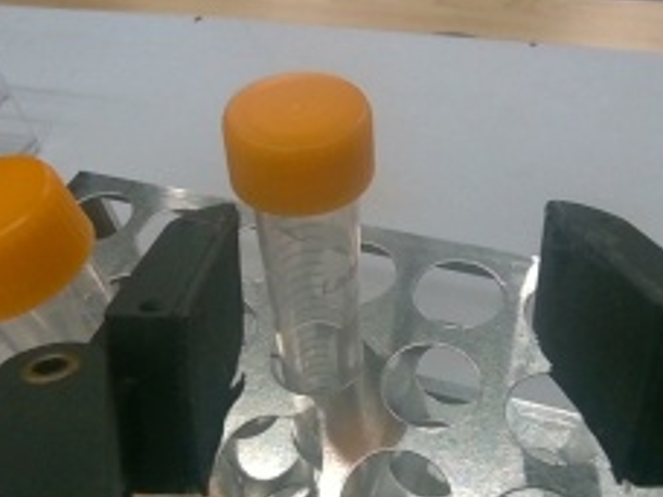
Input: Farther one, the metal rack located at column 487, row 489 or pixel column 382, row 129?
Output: pixel column 382, row 129
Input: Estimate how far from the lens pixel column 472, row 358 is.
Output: approximately 121 mm
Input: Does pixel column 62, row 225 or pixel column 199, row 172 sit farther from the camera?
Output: pixel column 199, row 172
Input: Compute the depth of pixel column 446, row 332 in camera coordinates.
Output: approximately 126 mm
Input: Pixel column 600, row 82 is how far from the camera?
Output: approximately 308 mm
